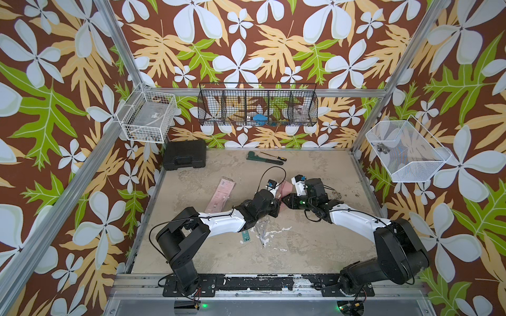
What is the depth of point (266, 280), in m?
0.776
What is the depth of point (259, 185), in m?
0.678
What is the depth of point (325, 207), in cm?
68.1
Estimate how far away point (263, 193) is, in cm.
69.6
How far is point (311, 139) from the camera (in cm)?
121.7
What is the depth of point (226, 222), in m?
0.561
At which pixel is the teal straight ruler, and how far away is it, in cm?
(246, 235), 88.9 cm
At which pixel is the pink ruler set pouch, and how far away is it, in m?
(218, 201), 0.985 m
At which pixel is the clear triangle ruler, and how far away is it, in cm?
(261, 227), 91.0 cm
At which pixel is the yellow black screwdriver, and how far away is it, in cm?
(284, 159), 116.1 cm
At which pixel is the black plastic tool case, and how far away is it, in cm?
(189, 153), 118.8 cm
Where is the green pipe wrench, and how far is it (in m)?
(252, 155), 1.179 m
